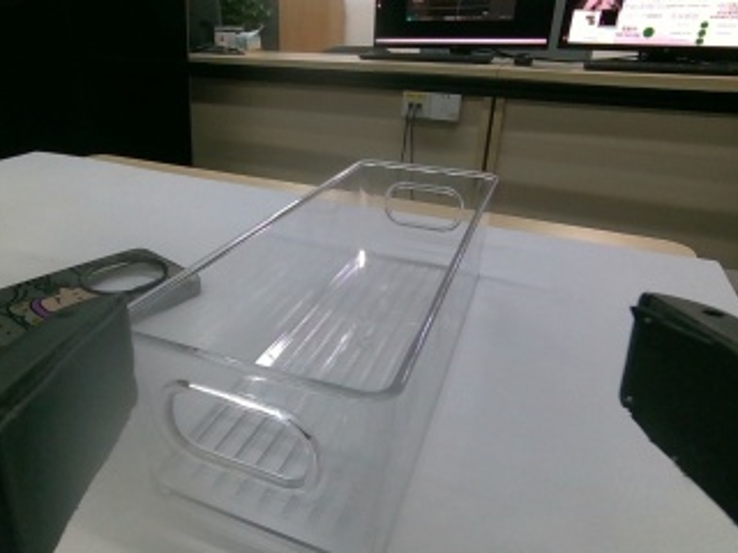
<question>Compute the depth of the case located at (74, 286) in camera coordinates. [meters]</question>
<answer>0.305 m.</answer>
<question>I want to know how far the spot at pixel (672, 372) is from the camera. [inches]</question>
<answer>3.2 in.</answer>
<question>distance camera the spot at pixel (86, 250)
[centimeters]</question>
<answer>37.8 cm.</answer>
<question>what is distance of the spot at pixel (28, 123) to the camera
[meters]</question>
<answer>1.001 m.</answer>
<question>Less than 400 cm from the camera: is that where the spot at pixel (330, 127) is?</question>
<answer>Yes.</answer>
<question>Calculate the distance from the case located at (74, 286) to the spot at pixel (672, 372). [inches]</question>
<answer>12.8 in.</answer>
